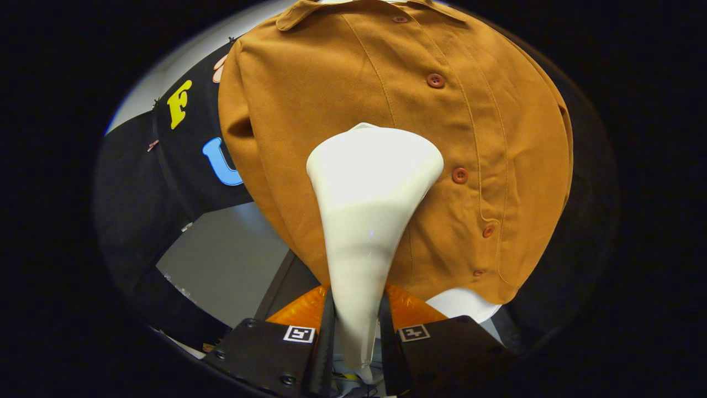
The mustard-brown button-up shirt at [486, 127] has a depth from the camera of 0.12 m.
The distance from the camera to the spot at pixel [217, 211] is 0.45 m.
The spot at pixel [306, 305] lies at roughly 0.10 m from the camera.
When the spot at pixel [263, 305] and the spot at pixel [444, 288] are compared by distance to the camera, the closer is the spot at pixel [263, 305].
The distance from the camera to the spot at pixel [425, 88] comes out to 0.11 m.
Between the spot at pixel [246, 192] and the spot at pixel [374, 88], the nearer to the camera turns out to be the spot at pixel [374, 88].
